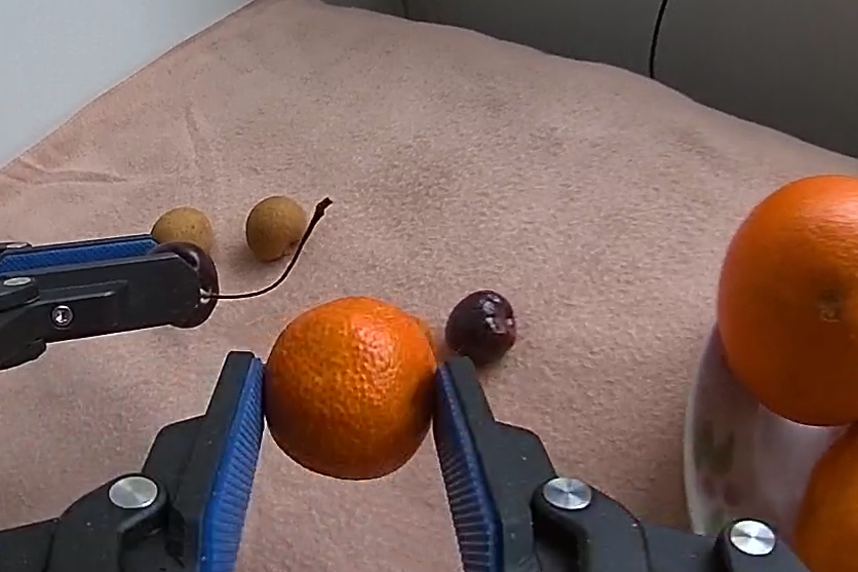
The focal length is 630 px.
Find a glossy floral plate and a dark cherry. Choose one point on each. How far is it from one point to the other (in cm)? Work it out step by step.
Glossy floral plate: at (749, 461), depth ≈ 14.2 cm
Dark cherry: at (481, 327), depth ≈ 20.5 cm
Offset across the image ≈ 7.6 cm
Depth offset = 20.5 - 14.2 = 6.3 cm
Straight-line distance = √(offset across the image² + depth offset²) = √(7.6² + 6.3²) = 9.9 cm
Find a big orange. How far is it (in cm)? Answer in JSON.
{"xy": [829, 294], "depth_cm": 10.4}
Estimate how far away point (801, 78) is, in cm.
33.7
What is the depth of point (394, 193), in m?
0.286
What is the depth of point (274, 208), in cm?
26.9
